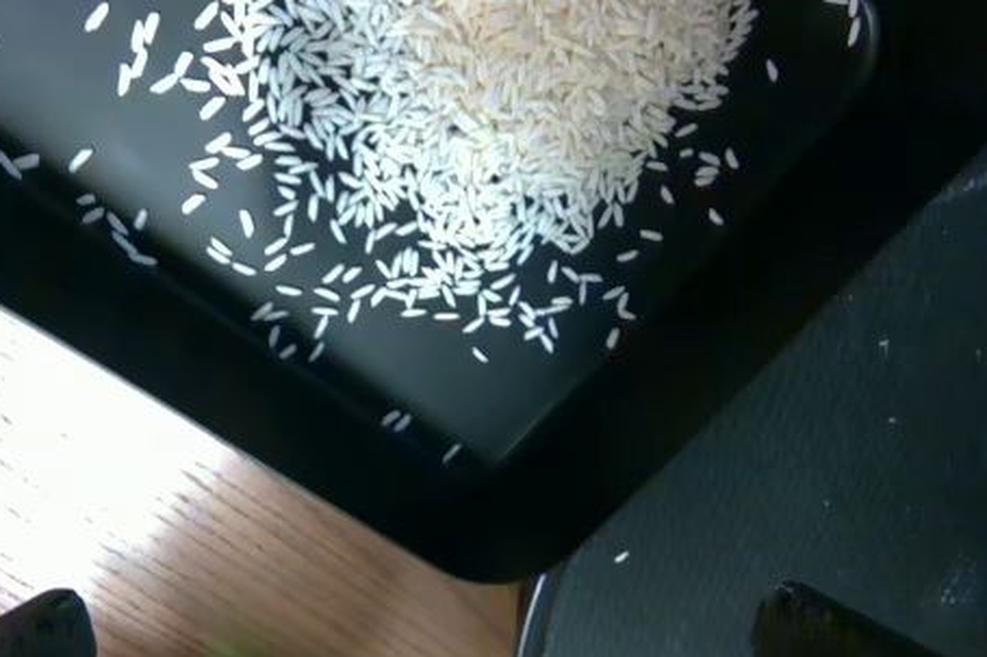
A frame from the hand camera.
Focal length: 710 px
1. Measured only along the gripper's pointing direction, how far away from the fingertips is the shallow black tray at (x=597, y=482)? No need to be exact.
0.09 m
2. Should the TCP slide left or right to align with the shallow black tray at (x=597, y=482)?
Right
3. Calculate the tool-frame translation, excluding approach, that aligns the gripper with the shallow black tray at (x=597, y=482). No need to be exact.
0.05 m right, then 0.04 m down
